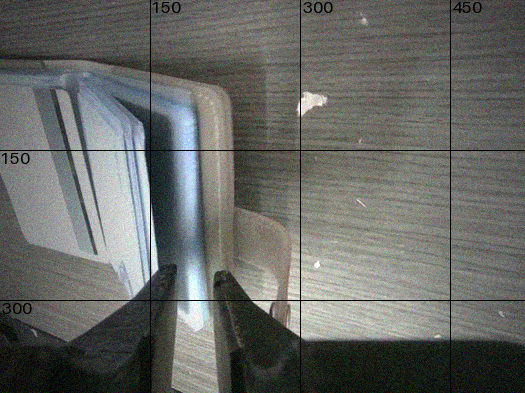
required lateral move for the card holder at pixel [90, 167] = left
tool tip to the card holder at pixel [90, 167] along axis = 52 millimetres
